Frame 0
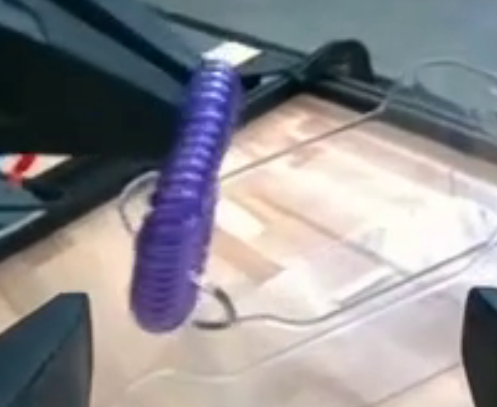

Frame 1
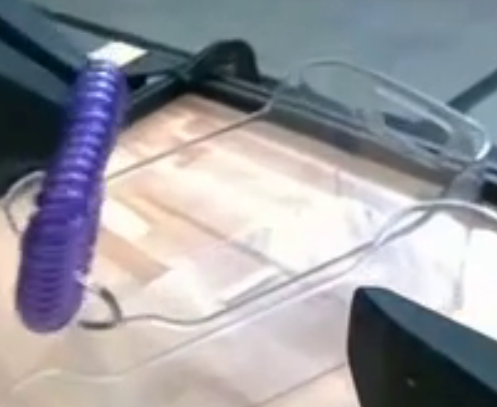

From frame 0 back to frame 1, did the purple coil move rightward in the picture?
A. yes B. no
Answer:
B.
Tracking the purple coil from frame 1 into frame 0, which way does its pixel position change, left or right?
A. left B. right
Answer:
B.
